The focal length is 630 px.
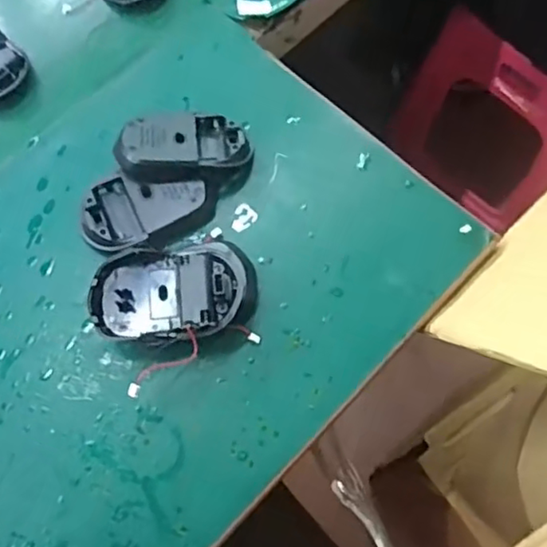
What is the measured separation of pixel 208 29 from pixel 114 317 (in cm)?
25.6

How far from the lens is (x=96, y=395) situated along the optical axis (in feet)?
1.342

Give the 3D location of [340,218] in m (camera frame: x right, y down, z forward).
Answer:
(0.048, -0.040, 0.461)

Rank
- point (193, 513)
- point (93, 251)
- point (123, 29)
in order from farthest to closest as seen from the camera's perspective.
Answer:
point (123, 29) → point (93, 251) → point (193, 513)

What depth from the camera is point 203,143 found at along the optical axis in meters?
0.454

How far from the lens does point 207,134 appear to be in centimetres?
46.1

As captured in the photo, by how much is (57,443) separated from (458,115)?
84.7 cm

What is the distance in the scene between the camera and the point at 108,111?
0.485 m

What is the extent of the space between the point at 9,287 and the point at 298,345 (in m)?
0.203

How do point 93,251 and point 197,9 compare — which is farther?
point 197,9

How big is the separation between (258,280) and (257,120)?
0.439ft

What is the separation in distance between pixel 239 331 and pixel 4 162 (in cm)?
22.0

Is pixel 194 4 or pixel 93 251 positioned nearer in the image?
pixel 93 251

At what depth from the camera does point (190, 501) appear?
38.6 cm

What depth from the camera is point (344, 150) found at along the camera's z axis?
485 mm

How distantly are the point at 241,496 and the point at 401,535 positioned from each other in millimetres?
738

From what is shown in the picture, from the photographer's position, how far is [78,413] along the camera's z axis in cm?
40.2

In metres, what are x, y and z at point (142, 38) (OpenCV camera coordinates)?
(-0.106, -0.190, 0.514)

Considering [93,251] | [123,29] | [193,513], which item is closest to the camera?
[193,513]

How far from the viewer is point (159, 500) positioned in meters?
0.385

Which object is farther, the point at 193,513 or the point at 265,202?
the point at 265,202

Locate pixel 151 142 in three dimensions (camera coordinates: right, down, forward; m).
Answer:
(-0.085, -0.091, 0.443)

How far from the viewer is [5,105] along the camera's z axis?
0.488 metres
